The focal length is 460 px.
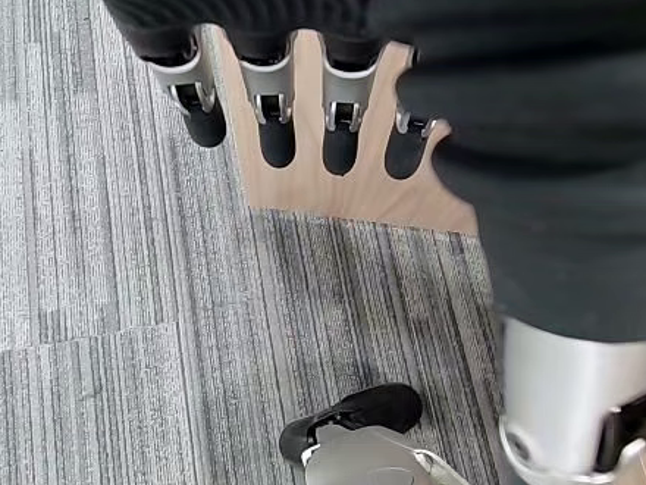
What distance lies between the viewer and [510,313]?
7.8 cm

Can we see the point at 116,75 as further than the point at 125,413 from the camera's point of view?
Yes

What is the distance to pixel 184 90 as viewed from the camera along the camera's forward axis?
14.4 centimetres

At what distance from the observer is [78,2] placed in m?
0.745

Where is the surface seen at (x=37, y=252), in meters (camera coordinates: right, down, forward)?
(-0.387, 0.013, 0.614)

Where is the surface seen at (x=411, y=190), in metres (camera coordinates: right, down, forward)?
(0.098, -0.057, 0.521)

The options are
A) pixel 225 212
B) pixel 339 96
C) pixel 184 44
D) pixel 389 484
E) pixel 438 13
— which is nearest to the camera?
pixel 438 13

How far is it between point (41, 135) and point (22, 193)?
9.1 cm

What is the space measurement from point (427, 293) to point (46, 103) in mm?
619

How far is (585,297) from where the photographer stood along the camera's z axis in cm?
6.3

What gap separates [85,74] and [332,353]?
0.554 m

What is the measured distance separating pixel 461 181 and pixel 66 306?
25.27 inches

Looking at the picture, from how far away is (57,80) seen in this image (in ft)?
2.293

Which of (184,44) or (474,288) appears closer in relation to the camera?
(184,44)

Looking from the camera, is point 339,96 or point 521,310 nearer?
point 521,310

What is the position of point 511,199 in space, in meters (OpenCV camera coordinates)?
(0.025, -0.006, 0.064)

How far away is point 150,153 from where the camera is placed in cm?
67.4

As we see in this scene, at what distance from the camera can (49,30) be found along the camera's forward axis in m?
0.725

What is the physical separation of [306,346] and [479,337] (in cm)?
23.9

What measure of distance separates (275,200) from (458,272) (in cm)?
28.1

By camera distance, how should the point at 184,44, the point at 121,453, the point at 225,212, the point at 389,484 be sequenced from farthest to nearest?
the point at 225,212 > the point at 121,453 > the point at 389,484 > the point at 184,44

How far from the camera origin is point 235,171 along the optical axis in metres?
0.676

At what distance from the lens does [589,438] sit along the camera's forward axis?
76 mm
